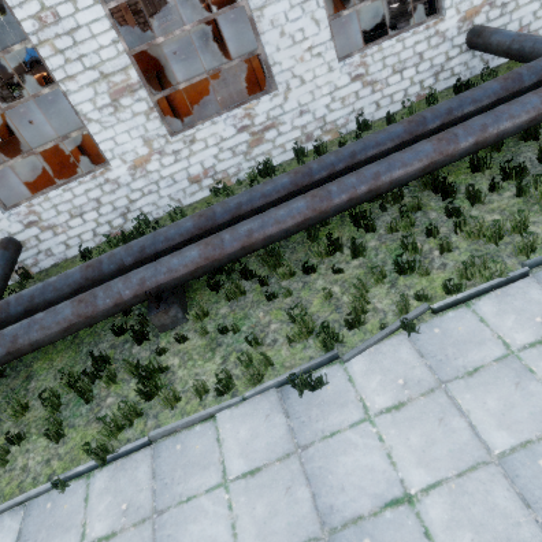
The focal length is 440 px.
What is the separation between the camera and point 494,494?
15.3ft

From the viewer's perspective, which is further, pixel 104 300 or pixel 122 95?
pixel 122 95

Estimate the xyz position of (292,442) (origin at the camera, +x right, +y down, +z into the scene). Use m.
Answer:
(0.27, 2.19, 5.82)

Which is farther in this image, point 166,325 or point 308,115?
point 308,115

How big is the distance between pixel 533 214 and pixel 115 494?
7.65 metres

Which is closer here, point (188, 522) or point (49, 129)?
point (188, 522)

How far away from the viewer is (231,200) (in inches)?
328

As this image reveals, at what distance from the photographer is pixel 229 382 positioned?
6.76 m

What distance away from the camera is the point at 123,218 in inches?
451

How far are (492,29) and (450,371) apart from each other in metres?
8.85

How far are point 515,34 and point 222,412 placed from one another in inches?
396

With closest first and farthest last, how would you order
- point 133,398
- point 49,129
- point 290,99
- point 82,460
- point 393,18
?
point 82,460, point 133,398, point 290,99, point 49,129, point 393,18

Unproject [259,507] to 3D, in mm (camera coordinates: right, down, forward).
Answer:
(-139, 2771, 5401)

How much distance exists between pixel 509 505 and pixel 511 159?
5611 mm

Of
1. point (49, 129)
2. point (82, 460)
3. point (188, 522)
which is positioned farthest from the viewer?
point (49, 129)

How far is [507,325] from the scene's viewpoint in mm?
5967

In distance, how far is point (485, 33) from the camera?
1022 centimetres

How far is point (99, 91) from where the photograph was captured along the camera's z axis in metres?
9.52

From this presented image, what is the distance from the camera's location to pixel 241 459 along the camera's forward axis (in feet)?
19.3

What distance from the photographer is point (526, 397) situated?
522cm

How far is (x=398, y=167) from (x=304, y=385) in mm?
3954

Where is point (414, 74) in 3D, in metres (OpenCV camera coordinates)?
(3.71, -5.13, 11.05)

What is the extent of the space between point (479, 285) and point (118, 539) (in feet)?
19.6
